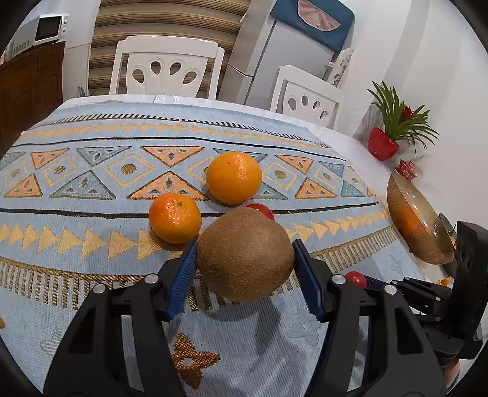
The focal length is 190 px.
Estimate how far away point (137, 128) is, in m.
0.24
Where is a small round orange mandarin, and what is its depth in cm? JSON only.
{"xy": [174, 217], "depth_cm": 13.4}
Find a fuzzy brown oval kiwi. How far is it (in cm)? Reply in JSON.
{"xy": [245, 255], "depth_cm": 9.3}
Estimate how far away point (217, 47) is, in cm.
48.1
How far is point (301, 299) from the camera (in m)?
0.14
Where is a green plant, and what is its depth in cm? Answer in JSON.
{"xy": [395, 119], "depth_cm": 53.3}
